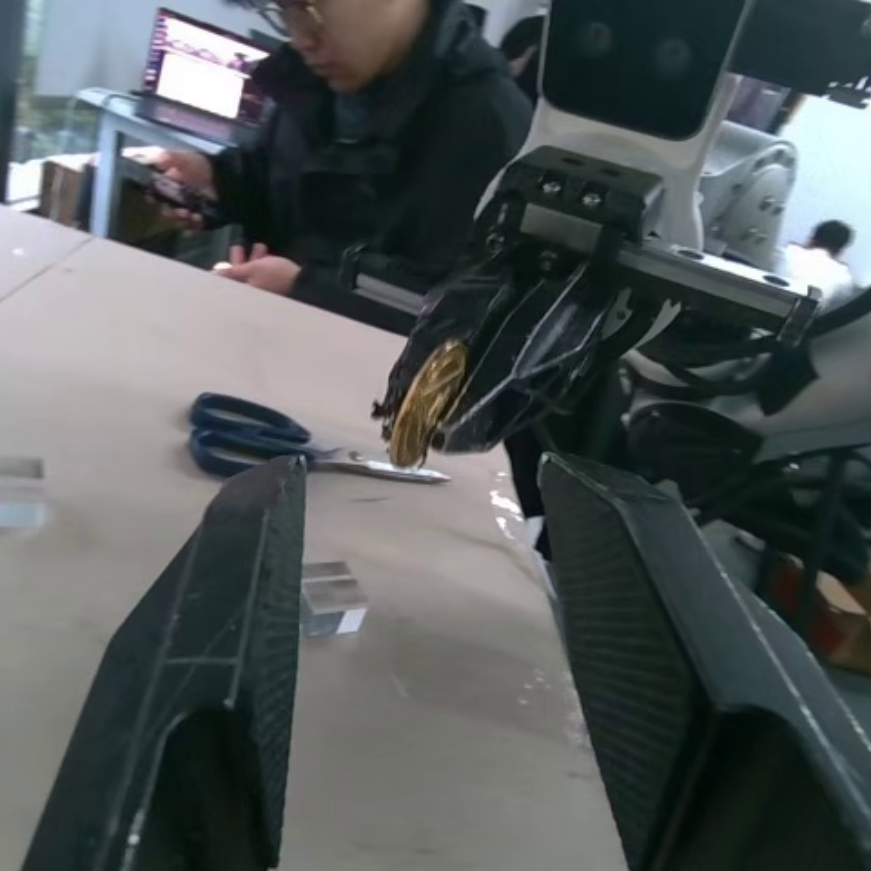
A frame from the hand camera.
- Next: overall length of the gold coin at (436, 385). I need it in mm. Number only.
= 28
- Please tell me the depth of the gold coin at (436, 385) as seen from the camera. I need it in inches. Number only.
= 5.7
